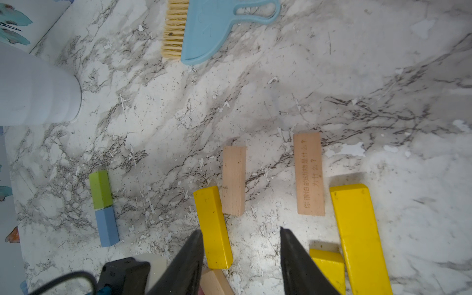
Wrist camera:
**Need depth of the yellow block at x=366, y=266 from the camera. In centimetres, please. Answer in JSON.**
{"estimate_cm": 14.5}

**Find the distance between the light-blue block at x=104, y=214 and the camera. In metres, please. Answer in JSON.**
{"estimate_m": 0.281}

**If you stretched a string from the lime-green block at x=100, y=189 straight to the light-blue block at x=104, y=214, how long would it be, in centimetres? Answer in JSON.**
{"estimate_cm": 3.9}

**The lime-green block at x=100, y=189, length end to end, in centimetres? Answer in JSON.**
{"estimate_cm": 5.9}

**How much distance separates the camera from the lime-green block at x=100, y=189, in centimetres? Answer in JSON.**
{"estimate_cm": 28.3}

